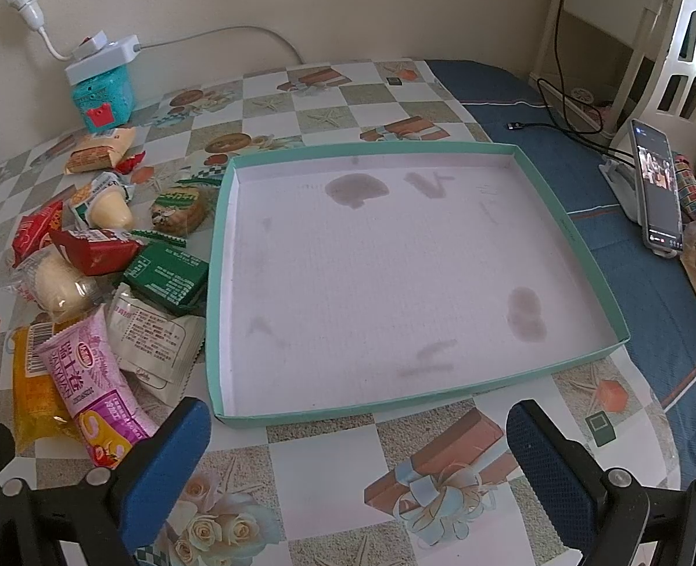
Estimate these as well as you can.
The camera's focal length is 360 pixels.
Kindly provide the distance between the pink Swiss roll pack at (88, 380) and the green pack at (166, 275). (Unit: millimetres) Reply in plain English.
The estimated distance from the green pack at (166, 275) to the pink Swiss roll pack at (88, 380) is 95 mm.
Estimate the depth separation of the green pack at (166, 275) relative to the pink Swiss roll pack at (88, 380). (Unit: millimetres) Reply in plain English.
The distance from the camera to the green pack at (166, 275) exceeds that to the pink Swiss roll pack at (88, 380) by 68 mm.
closer one? the shallow teal-rimmed box at (226, 235) / the white pack at (154, 338)
Reply in plain English.
Between the shallow teal-rimmed box at (226, 235) and the white pack at (154, 338), the lens is nearest to the white pack.
